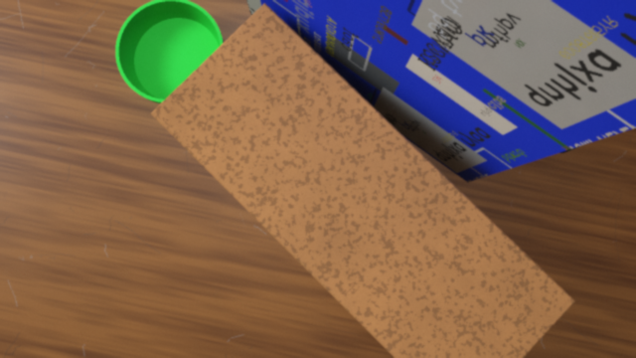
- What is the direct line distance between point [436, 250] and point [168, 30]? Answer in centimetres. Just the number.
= 22
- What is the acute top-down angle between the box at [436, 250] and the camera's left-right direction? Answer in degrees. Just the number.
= 45
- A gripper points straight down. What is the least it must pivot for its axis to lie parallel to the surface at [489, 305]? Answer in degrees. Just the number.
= 90
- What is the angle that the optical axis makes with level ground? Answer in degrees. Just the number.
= 84
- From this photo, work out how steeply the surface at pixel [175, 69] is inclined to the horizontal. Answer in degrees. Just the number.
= 0
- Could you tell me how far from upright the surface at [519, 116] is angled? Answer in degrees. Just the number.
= 0
